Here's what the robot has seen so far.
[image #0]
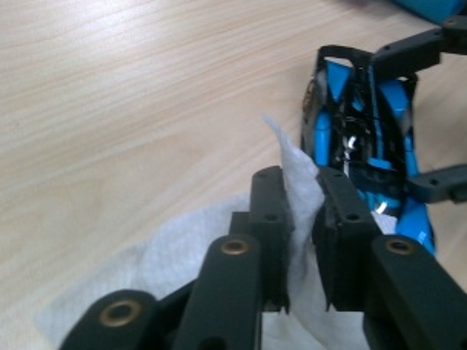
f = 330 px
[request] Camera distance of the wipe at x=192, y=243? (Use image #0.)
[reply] 15.3 centimetres
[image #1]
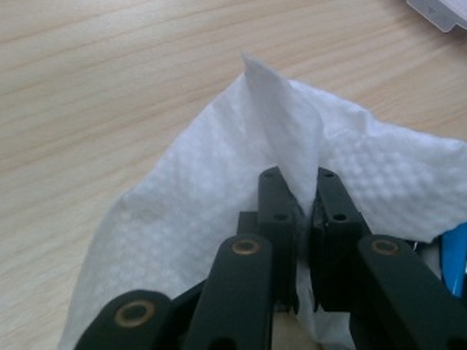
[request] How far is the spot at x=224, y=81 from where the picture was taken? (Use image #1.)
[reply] 13.4 centimetres
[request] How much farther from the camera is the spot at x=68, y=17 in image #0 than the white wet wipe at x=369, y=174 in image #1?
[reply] 13.9 centimetres
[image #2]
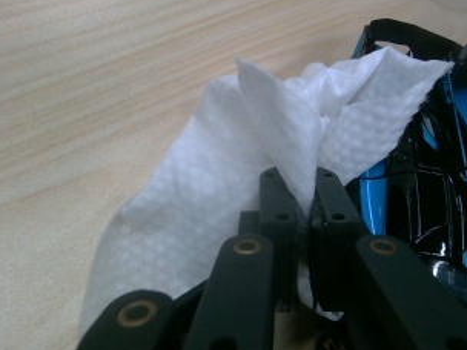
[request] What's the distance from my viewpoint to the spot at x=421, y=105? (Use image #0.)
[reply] 23.8 centimetres
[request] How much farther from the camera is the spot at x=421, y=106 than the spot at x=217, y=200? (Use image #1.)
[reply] 5.3 centimetres
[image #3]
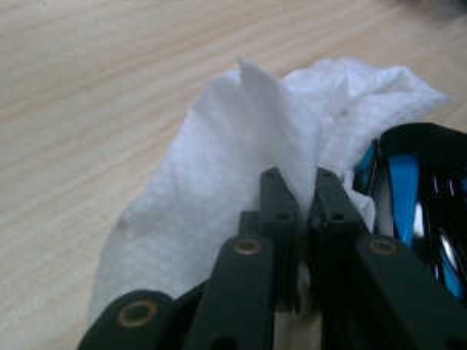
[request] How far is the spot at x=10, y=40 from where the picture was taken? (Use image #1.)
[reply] 12.4 centimetres
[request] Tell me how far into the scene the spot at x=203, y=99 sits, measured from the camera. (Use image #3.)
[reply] 10.7 centimetres
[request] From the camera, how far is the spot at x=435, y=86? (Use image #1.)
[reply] 15.6 centimetres
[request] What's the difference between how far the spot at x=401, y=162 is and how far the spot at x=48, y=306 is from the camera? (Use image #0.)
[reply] 2.4 centimetres
